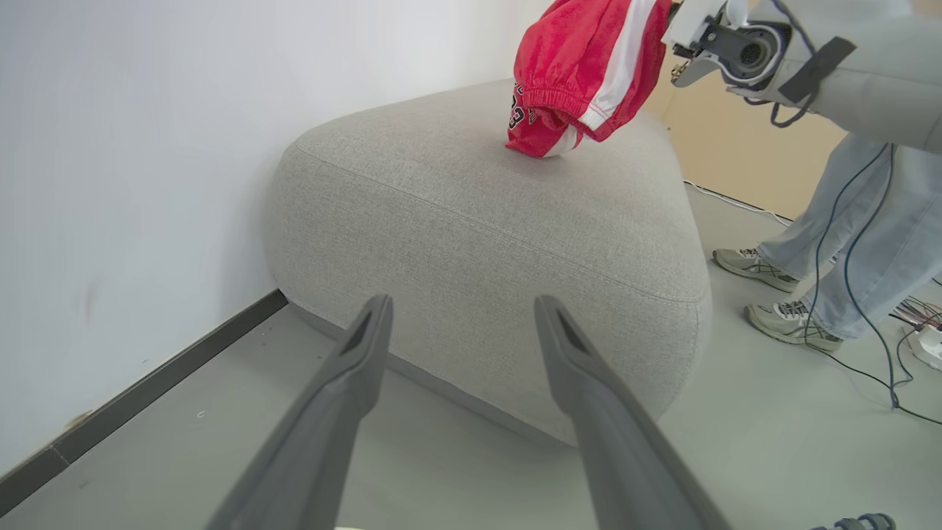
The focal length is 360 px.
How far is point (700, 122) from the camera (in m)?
1.64
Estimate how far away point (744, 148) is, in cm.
160.7
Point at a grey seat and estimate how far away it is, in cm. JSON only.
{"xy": [478, 221], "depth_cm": 37.2}
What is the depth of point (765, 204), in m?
1.67
